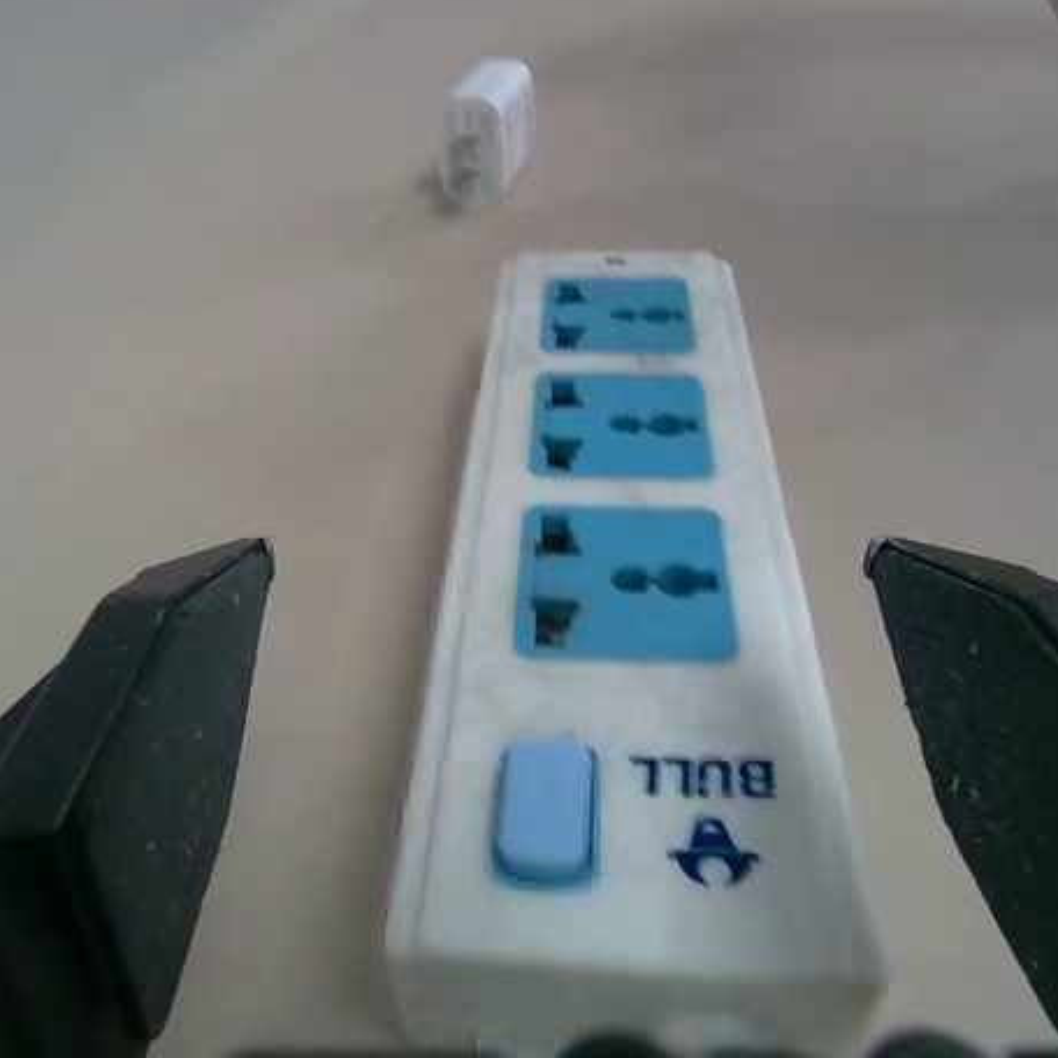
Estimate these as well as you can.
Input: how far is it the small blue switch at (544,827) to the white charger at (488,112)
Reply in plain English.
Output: Close to 10.0 in.
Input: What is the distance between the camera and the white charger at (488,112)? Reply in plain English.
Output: It's 11.7 in away.
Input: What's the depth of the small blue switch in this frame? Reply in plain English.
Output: That's 4.1 in.
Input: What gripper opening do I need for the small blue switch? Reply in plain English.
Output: Roughly 0.5 in.
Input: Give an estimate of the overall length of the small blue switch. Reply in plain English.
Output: That's around 0.7 in.
